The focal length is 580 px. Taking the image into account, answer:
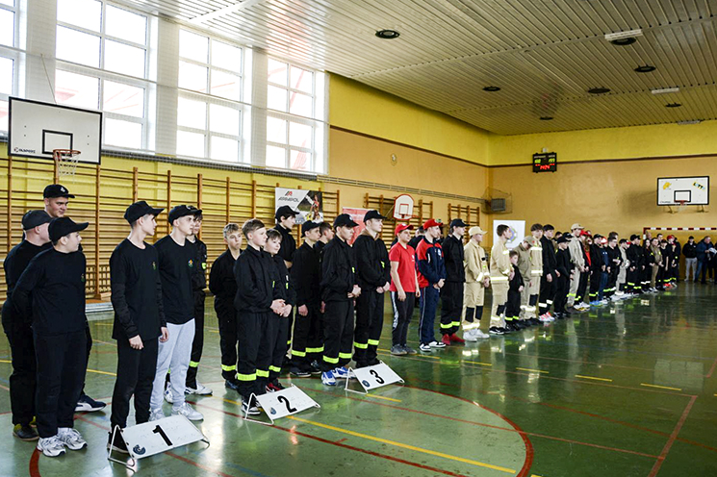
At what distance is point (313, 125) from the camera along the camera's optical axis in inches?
743

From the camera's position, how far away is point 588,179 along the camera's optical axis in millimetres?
26154

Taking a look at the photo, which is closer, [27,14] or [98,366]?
[98,366]

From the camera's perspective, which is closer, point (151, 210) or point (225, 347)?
point (151, 210)

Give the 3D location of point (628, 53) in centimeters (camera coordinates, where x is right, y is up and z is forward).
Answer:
(731, 500, 1547)

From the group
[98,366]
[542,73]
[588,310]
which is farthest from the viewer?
[542,73]

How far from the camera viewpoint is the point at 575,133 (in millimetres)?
26505

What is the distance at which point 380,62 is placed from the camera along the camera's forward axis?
17.2 m

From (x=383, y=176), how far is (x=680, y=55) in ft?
33.4

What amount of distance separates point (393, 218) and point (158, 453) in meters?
17.2

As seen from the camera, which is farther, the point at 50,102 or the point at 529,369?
the point at 50,102

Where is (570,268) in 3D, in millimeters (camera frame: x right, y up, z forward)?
(4914, -704, 13269)

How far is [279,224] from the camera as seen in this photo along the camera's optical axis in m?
7.59

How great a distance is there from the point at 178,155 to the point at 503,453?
12388 mm

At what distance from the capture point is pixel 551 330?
11207 millimetres

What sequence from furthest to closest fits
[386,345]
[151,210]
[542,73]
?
1. [542,73]
2. [386,345]
3. [151,210]

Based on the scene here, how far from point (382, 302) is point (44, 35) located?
32.3 feet

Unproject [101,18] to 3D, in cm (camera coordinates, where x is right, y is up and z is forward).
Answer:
(-598, 512, 1352)

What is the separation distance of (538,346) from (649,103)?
15434 millimetres

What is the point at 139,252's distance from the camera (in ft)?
15.1

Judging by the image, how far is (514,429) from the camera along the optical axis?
5.25 metres

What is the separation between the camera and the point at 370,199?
20.9 metres

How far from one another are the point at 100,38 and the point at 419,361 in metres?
10.8
